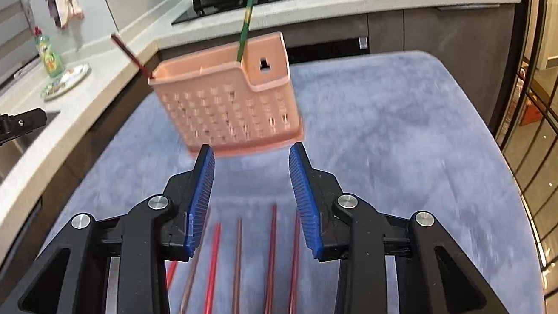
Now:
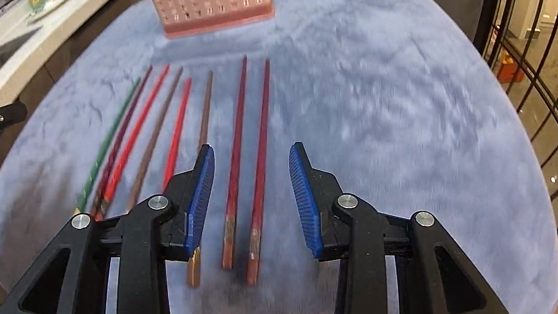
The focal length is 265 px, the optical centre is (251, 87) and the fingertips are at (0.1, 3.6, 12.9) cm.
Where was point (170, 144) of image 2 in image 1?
[205, 297]
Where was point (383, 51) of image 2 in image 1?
[416, 194]
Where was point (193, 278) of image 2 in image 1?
out of view
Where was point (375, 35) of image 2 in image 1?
[409, 170]
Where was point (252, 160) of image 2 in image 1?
out of view
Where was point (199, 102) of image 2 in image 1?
[230, 253]
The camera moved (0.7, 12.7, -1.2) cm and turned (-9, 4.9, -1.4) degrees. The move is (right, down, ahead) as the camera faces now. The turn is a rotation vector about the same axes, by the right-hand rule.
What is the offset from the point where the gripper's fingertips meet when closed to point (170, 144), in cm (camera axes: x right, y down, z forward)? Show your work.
Same point in image 1: (205, 297)
Lens distortion: too large to triangulate
Estimated depth ≈ 24.6 cm
Right of the camera ≈ -7.9 cm
Down from the camera ≈ 5.6 cm
From the fingertips = (right, down, depth) - fingertips = (-7.9, 5.6, 24.6) - (0.1, 3.6, 12.9) = (-8.0, 2.0, 11.7) cm
Would the fingertips close on that exact spot? no
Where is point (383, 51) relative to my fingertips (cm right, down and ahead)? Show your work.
Same point in image 1: (416, 194)
Lens distortion: too large to triangulate
Estimated depth ≈ 28.3 cm
Right of the camera ≈ 15.7 cm
Down from the camera ≈ -4.2 cm
From the fingertips = (right, down, depth) - fingertips = (15.7, -4.2, 28.3) - (0.1, 3.6, 12.9) = (15.6, -7.8, 15.4) cm
Would the fingertips close on that exact spot? no
